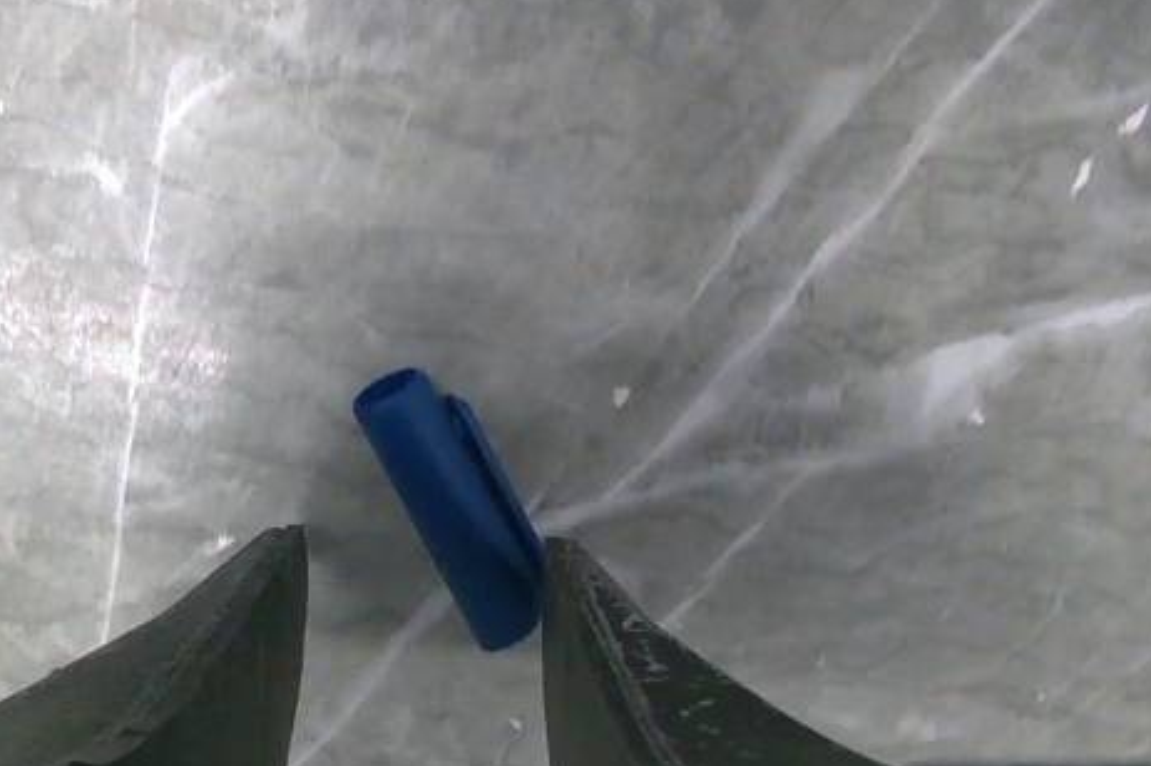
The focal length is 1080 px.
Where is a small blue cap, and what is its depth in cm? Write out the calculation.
Location: (421, 429)
Edges: (415, 528), (509, 477)
Span in the image = √((509 − 415)² + (528 − 477)²) = 107 px
Real span ≈ 1.5 cm
Depth = focal length × real span / span in the image = 1080 × 1.5 / 107 = 15.1 cm
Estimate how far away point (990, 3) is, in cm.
13.2
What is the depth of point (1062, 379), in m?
0.152
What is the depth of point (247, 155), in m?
0.136
